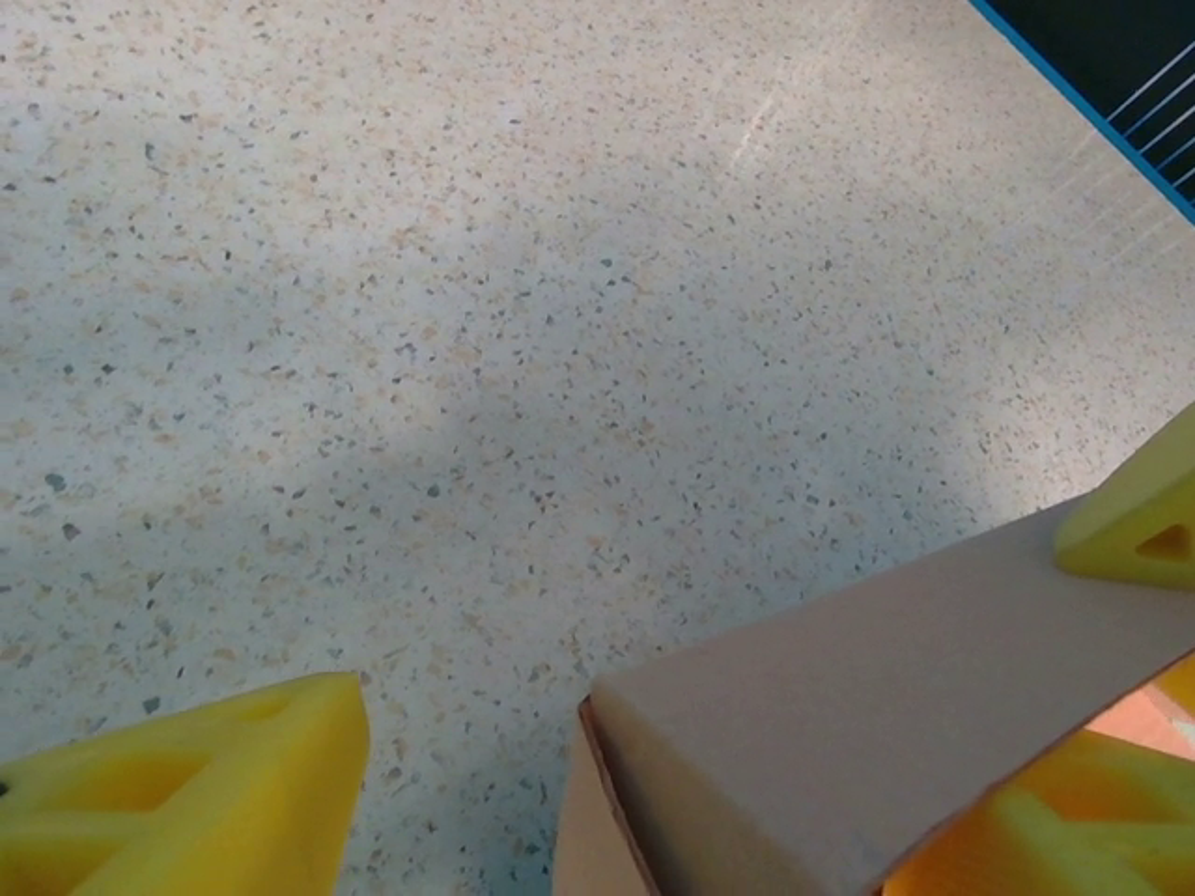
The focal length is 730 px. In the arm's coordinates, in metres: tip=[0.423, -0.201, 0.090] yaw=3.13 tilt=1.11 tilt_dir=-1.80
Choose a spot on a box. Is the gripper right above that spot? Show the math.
Box: at (794, 751)
Going straight down, the gripper lands at: (607, 713)
Gap right in the image ≈ 0.007 m
Gap up in the image ≈ -0.009 m
Image right, in the arm's axes = (cos(yaw), sin(yaw)) = (cos(3.13), sin(3.13)) = (-1.000, 0.012)
Image up, in the arm's axes = (-sin(yaw), cos(yaw)) = (-0.012, -1.000)
Move = gap right * image right + gap up * image up = 0.007 * (-1.000, 0.012) + (-0.009) * (-0.012, -1.000) = (-0.007, 0.009) m
Goal = tip + move = (0.423, -0.201) + (-0.007, 0.009) = (0.416, -0.192) m
Length of the move = sqrt((-0.007)^2 + 0.009^2) = 0.011 m
Lined up (within 0.02 m)? 0.011 < 0.02, so yes
